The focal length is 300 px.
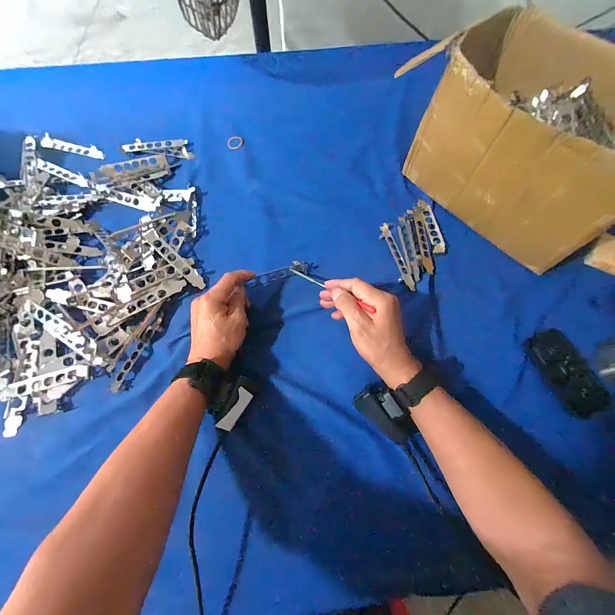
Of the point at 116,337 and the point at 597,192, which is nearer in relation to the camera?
the point at 597,192

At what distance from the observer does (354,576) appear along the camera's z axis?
338 mm

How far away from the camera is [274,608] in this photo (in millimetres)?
321

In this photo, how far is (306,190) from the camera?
21.26 inches

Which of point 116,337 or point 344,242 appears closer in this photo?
point 116,337

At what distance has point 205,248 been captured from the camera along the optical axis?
1.598ft

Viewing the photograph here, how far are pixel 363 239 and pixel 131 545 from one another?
0.462m

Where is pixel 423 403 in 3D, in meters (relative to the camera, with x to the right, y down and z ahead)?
(0.134, 0.111, 0.343)

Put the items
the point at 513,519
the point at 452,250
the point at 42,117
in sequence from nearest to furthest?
the point at 513,519, the point at 452,250, the point at 42,117

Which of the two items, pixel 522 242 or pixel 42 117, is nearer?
pixel 522 242

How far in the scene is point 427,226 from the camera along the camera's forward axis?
20.00 inches

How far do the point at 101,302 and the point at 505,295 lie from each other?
23.72 inches

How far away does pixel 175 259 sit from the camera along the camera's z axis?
18.07 inches

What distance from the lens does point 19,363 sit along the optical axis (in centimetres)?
40.7

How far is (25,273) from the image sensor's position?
1.468 feet

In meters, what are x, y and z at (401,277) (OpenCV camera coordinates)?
(0.148, -0.048, 0.465)

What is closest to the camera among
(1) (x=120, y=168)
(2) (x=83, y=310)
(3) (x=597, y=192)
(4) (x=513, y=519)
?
(4) (x=513, y=519)

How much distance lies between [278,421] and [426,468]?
0.619 ft

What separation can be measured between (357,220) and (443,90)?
207 mm

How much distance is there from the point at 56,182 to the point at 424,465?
0.746 metres

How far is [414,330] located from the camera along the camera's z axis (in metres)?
0.432

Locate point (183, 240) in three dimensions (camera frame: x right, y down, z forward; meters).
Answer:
(-0.200, -0.109, 0.483)

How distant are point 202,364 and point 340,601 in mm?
304
